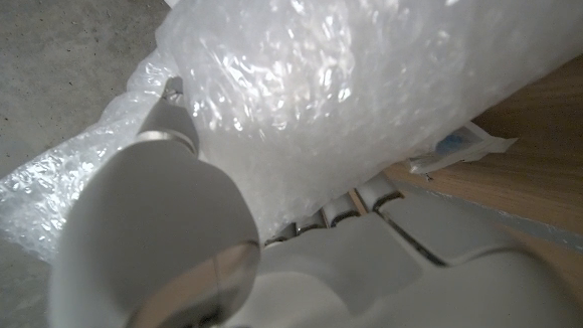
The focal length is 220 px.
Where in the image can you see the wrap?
(366, 79)

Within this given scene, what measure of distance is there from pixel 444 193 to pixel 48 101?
3.316 ft

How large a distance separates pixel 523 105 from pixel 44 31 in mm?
1032

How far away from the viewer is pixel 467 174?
0.849ft

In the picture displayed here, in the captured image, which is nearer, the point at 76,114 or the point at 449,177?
the point at 449,177

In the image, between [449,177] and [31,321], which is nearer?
[449,177]

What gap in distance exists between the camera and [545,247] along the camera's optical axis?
0.732 feet

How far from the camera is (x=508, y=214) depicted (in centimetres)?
24.0

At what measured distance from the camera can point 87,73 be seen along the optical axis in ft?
2.20

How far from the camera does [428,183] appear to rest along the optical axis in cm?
31.2

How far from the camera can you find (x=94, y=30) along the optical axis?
2.178ft

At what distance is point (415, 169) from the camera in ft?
0.93

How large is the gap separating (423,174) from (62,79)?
0.96 meters

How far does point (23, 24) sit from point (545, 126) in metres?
1.08

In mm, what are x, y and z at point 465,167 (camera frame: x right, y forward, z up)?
(192, 257, -4)

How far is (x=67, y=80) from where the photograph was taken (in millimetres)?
655

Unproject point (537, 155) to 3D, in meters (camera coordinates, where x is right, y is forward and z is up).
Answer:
(0.206, 0.200, 0.006)

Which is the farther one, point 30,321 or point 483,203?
point 30,321
